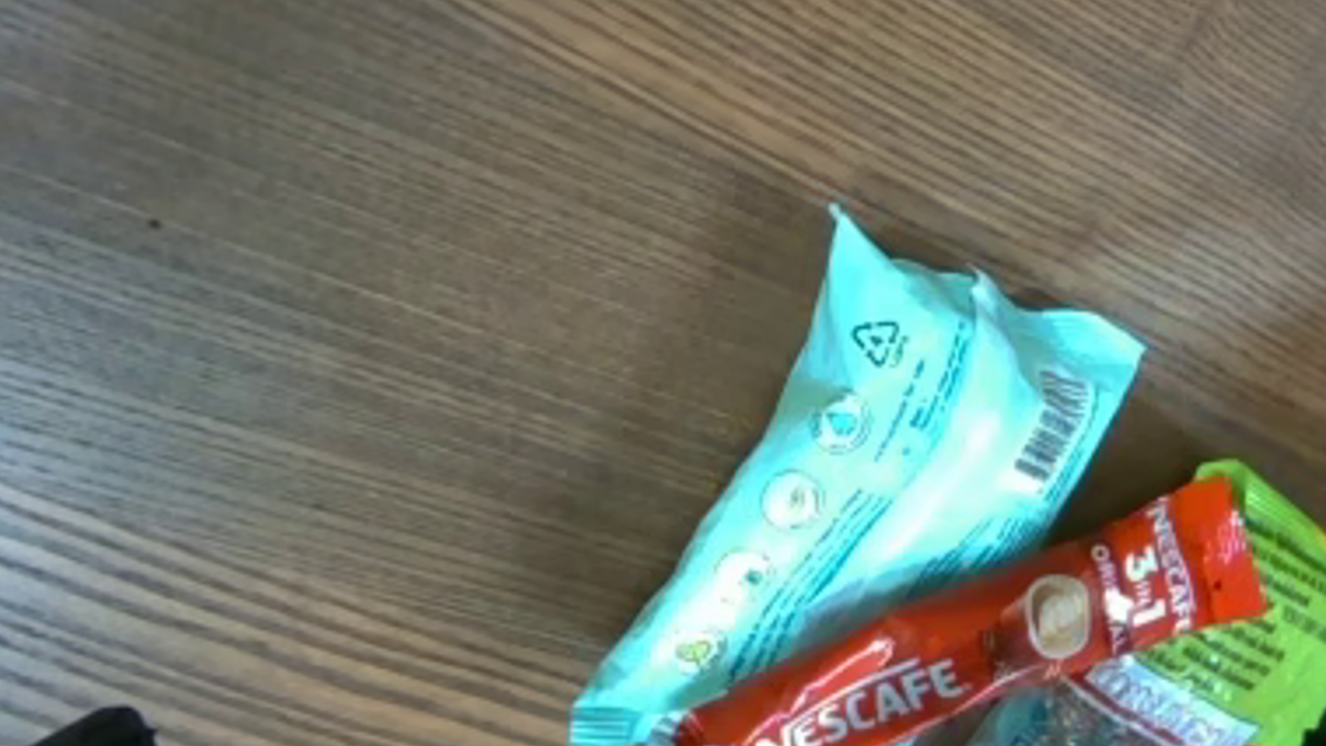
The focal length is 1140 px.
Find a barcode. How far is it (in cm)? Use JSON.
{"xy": [1065, 394], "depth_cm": 24.1}
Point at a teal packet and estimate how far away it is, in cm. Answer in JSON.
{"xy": [956, 394], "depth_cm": 22.6}
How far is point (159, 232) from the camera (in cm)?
21.4
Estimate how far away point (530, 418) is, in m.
0.242
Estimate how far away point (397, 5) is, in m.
0.212
